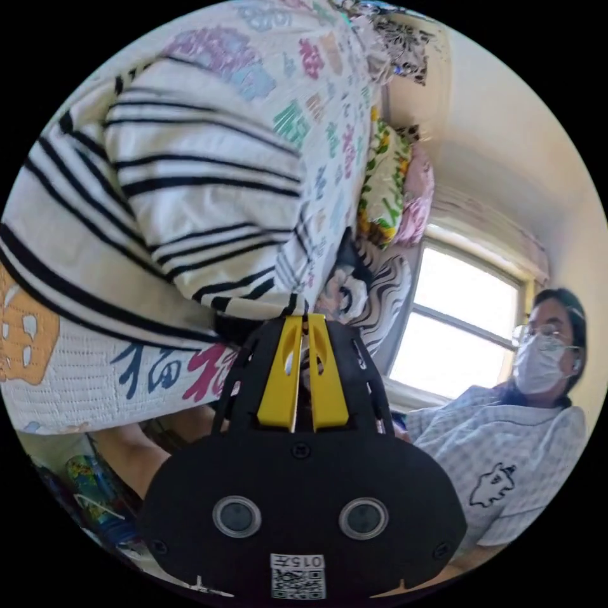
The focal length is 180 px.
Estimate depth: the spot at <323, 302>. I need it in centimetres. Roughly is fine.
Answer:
Close to 78 centimetres.
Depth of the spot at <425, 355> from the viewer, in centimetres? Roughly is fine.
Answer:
Estimated at 144 centimetres.
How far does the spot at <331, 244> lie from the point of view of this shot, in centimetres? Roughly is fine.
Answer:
About 70 centimetres.
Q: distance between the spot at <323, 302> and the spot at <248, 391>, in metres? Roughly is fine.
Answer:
approx 0.73 metres
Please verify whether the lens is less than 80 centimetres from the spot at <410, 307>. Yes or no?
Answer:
No
